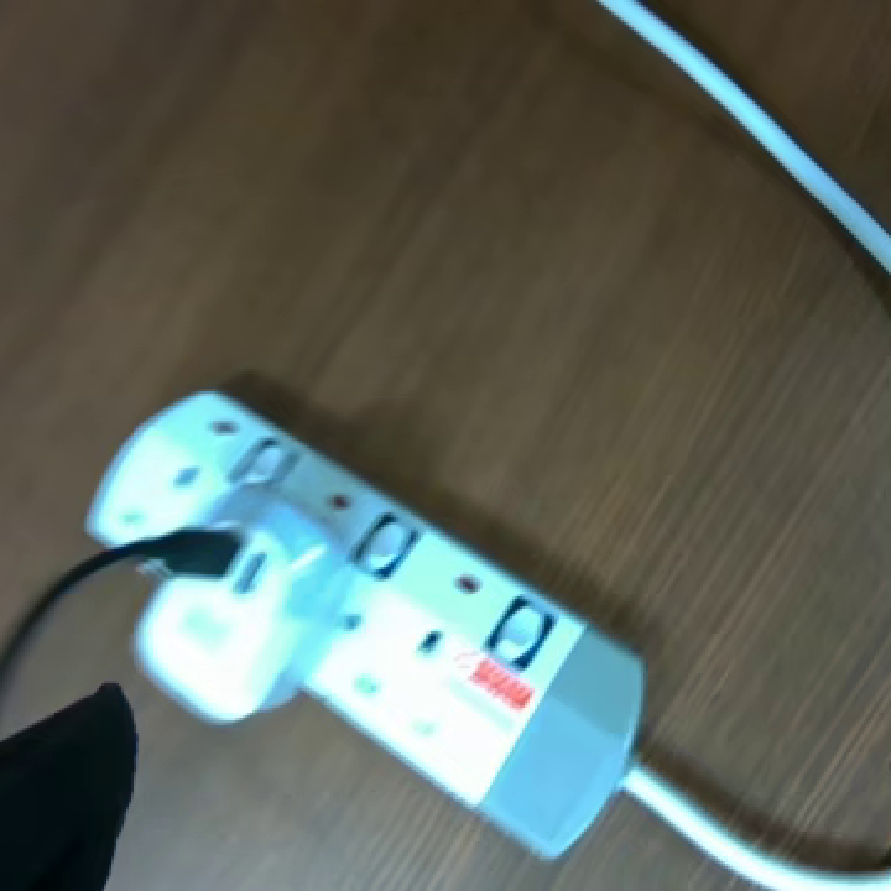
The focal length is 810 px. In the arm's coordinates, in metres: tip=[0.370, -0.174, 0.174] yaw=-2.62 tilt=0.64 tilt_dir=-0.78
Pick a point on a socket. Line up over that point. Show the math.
Socket: pixel (525, 773)
Going straight down, the gripper lands at: (625, 648)
Offset right in the picture: about -0.031 m
Offset up in the picture: about -0.038 m
Picture right, in the arm's axes = (cos(yaw), sin(yaw)) = (cos(-2.62), sin(-2.62)) = (-0.867, -0.498)
Picture up, in the arm's axes = (-sin(yaw), cos(yaw)) = (0.498, -0.867)
Move = offset right * picture right + offset up * picture up = -0.031 * (-0.867, -0.498) + (-0.038) * (0.498, -0.867) = (0.008, 0.048) m
Goal = tip + move = (0.370, -0.174) + (0.008, 0.048) = (0.378, -0.126) m
Length of the move = sqrt(0.008^2 + 0.048^2) = 0.049 m
Already lined up (within 0.02 m)? 0.049 >= 0.02, so no
